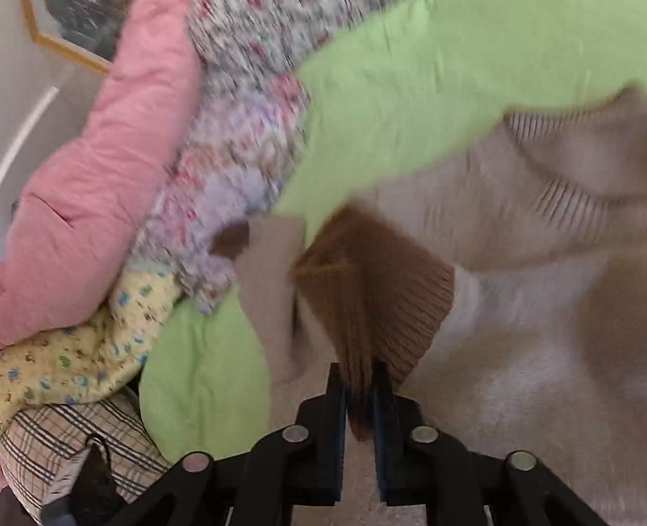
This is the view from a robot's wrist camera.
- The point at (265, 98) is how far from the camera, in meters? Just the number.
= 0.522
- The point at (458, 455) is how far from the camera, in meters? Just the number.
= 0.062
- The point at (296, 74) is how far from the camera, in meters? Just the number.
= 0.493
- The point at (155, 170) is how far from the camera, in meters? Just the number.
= 0.523
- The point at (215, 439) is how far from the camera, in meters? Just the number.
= 0.309
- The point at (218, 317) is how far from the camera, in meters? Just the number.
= 0.501
